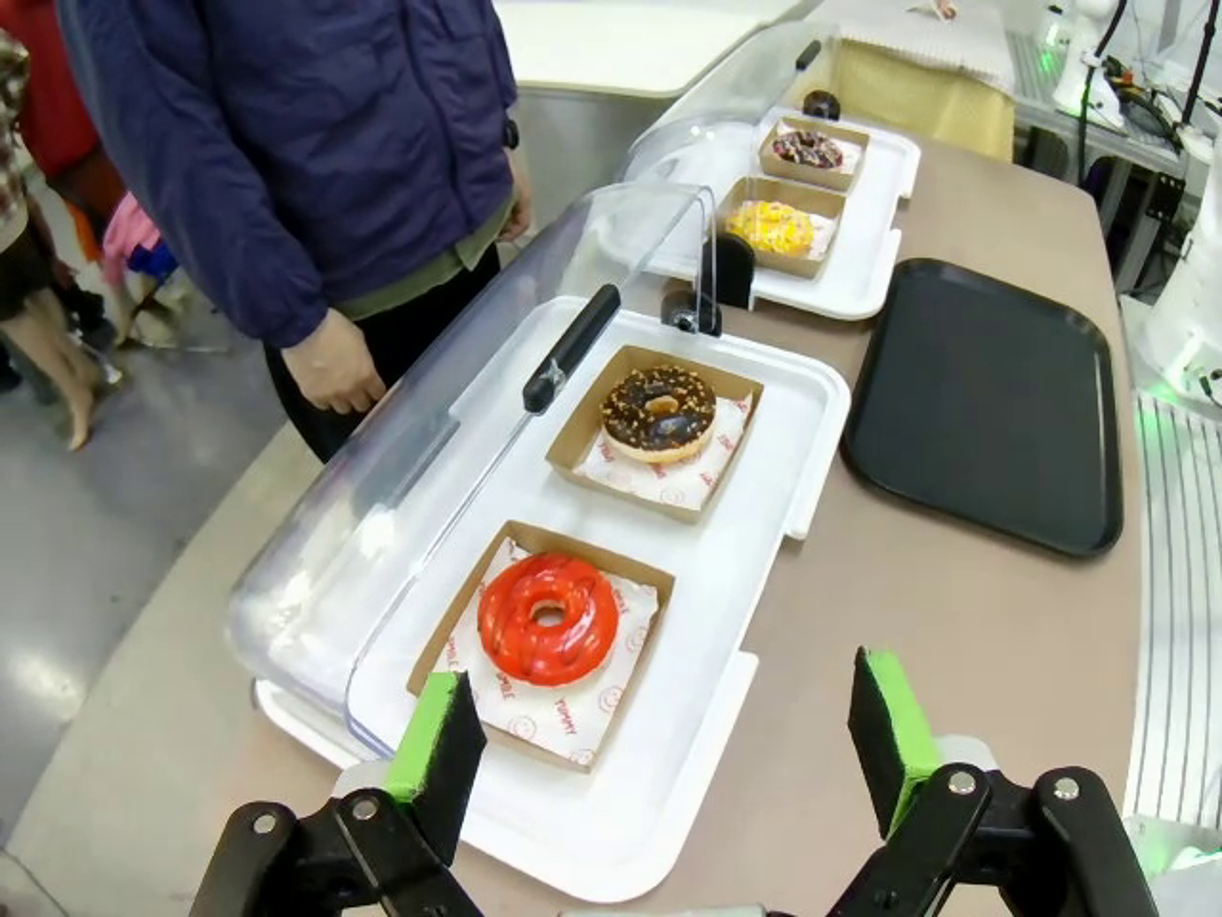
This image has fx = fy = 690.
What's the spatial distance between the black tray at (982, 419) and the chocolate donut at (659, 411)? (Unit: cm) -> 29.8 cm
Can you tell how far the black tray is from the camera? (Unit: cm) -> 56.6 cm
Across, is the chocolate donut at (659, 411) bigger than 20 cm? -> no
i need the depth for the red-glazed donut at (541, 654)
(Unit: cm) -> 41.8 cm
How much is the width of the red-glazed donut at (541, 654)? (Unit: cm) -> 8.9 cm
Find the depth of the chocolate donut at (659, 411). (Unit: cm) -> 55.2 cm
